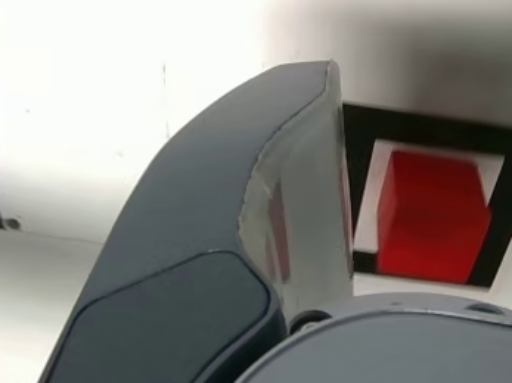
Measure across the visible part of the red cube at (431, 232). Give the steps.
Physical size ≈ 5.6 cm
Endpoints: (425, 279), (441, 157)
Size in the image = √((441 - 425)² + (279 - 157)²) = 123 px
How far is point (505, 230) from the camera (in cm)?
29.2
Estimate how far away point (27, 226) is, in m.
0.31
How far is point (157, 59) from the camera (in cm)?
25.0
